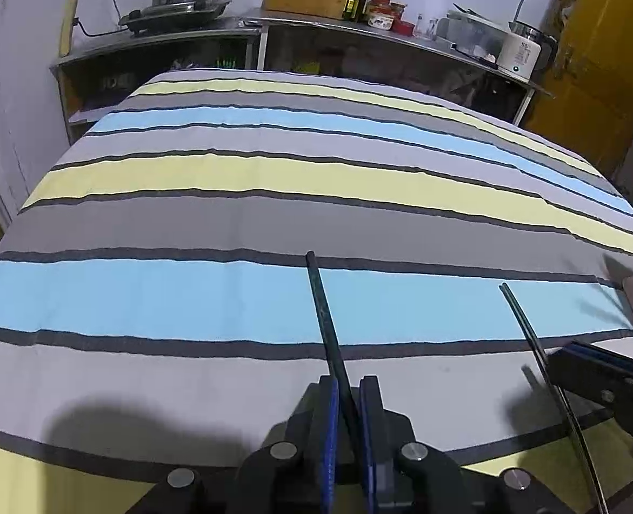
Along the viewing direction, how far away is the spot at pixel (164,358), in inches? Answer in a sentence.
The z-distance from the camera to the spot at pixel (164,358) is 4.7in.

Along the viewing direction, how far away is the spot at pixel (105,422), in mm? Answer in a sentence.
The spot at pixel (105,422) lies at roughly 97mm from the camera.

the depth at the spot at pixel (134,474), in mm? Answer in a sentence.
The spot at pixel (134,474) has a depth from the camera of 87mm.

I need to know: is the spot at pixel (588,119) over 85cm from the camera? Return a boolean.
True

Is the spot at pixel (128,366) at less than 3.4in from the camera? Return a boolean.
False

